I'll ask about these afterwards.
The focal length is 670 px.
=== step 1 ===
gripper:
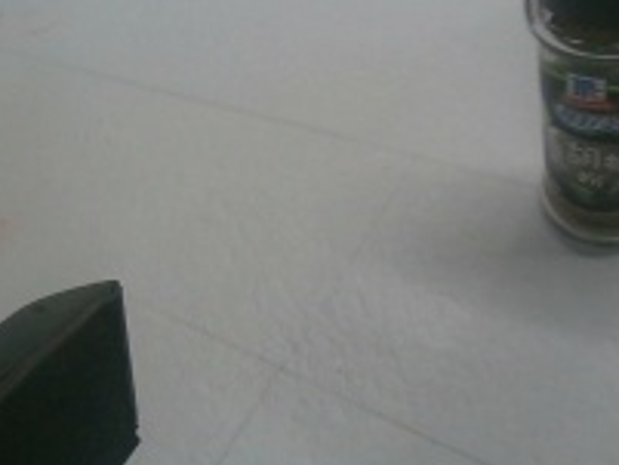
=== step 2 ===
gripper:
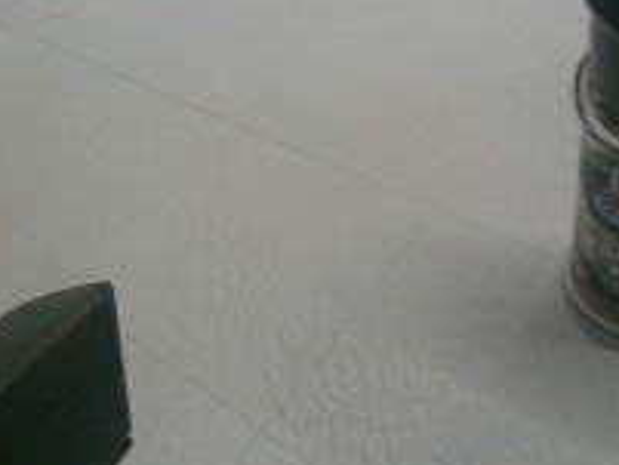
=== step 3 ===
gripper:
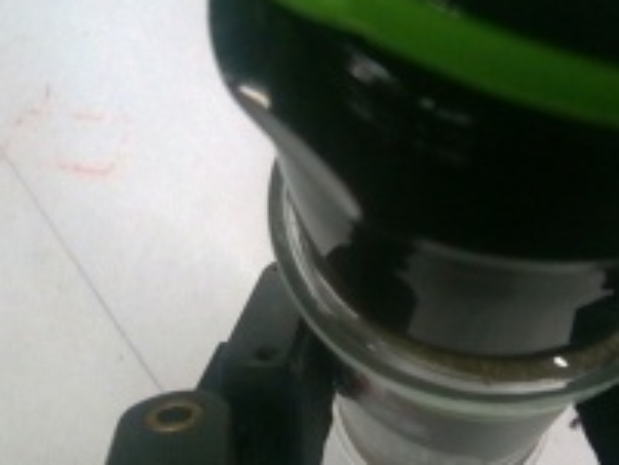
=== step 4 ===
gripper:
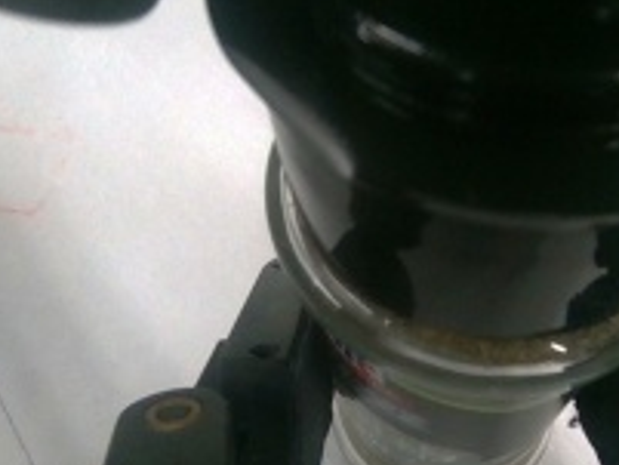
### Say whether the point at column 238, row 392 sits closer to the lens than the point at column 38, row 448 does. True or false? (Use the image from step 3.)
true

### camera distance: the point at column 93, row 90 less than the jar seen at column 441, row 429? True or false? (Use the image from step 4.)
false

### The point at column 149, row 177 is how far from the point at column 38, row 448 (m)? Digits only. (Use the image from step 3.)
0.091

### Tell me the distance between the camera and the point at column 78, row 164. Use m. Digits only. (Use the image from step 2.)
0.290

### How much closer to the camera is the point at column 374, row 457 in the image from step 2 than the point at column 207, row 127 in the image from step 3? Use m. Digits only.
0.060

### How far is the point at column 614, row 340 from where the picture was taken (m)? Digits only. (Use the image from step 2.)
0.180

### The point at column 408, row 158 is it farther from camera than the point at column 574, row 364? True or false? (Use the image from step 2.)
true

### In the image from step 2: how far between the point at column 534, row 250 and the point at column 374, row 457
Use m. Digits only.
0.081

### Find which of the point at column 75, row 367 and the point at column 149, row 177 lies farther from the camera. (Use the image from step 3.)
point at column 149, row 177

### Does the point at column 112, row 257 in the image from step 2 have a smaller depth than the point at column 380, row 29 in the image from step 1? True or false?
true

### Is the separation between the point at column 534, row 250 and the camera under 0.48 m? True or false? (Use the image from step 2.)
true

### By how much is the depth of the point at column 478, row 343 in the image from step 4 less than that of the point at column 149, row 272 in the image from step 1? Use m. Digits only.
0.204

